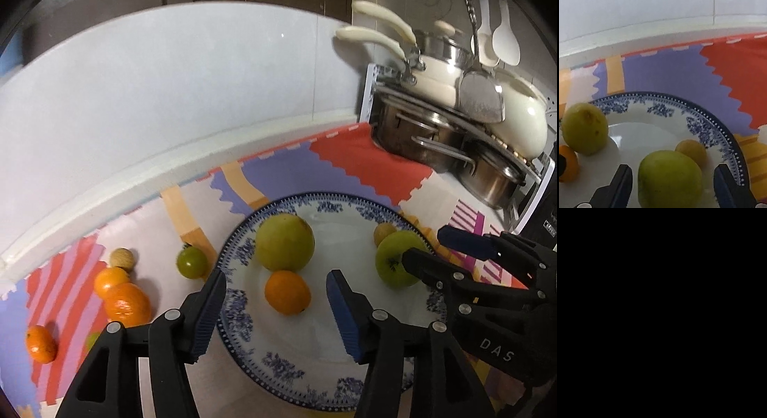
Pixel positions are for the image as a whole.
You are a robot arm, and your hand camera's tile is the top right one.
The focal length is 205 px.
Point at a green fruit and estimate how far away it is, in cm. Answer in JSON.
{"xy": [669, 183], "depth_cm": 11.2}
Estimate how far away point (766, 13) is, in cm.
32.7
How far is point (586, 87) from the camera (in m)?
0.28
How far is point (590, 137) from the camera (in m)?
0.17
